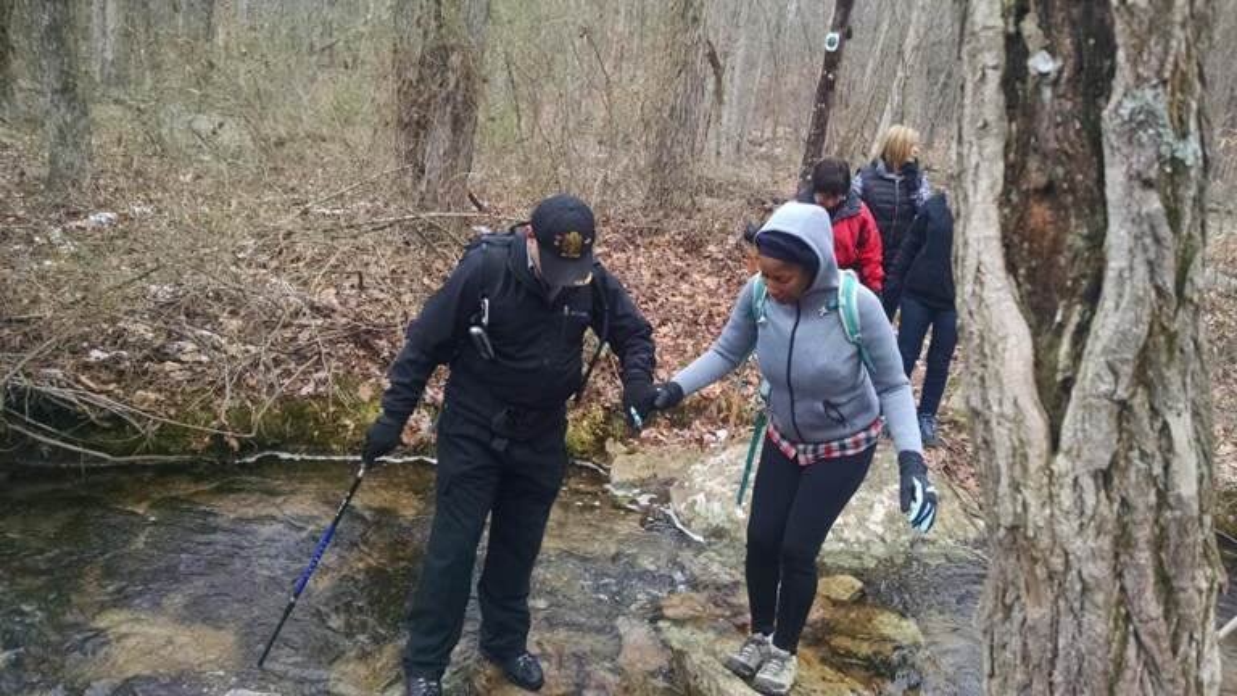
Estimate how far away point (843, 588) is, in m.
5.305
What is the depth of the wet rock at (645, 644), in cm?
455.9
